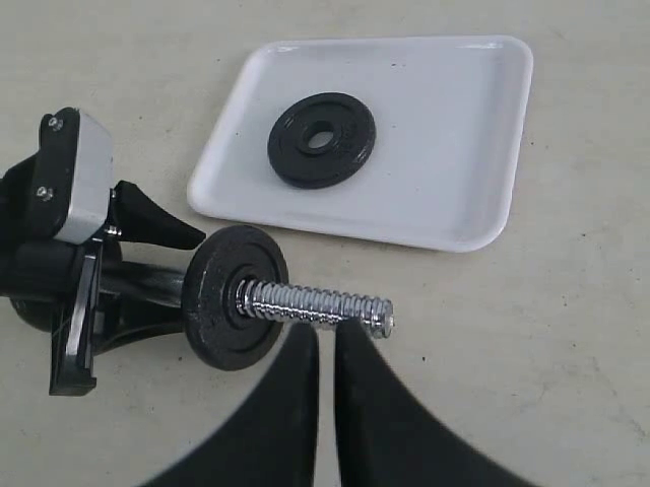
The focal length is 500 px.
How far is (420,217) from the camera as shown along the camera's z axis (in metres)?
0.36

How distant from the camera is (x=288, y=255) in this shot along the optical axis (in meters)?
0.38

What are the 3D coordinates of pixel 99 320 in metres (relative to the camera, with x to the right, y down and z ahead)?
(-0.121, 0.052, 0.272)

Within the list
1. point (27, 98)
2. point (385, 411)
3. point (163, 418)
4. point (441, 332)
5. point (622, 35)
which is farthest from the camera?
point (27, 98)

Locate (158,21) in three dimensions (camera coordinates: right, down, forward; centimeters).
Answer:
(-19.1, -23.5, 58.8)

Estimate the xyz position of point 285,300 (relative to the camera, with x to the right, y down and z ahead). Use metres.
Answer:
(-0.021, 0.044, 0.280)

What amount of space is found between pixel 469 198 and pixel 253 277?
0.532 feet

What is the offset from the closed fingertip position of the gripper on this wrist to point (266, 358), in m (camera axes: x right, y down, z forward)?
(-0.040, 0.060, 0.226)

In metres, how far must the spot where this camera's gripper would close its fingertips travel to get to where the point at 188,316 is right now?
0.17

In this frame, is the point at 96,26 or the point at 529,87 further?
the point at 96,26

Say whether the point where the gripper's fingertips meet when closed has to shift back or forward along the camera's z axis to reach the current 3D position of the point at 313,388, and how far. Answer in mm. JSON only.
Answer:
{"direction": "back", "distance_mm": 31}

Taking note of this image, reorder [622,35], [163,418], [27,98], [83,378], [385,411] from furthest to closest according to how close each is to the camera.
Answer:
[27,98] → [622,35] → [163,418] → [83,378] → [385,411]

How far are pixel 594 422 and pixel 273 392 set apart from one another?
25.3cm

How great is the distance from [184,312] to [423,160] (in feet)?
0.69

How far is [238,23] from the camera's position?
539mm

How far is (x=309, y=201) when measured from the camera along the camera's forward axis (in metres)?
0.40

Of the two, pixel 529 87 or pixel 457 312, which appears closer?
pixel 457 312

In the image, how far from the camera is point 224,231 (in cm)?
30.1

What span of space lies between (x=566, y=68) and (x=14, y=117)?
1.896 feet

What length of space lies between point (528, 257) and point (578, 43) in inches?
7.32

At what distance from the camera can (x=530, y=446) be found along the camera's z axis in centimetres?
27.4

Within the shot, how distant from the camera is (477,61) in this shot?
0.41 meters

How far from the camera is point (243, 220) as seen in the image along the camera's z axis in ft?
1.33

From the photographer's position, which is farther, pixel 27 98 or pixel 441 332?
pixel 27 98

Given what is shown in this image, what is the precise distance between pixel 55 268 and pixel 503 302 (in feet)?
0.84

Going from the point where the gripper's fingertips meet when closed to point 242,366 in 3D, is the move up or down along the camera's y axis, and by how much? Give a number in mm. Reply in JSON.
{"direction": "down", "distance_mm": 53}

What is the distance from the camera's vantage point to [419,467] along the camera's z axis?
6.3 cm
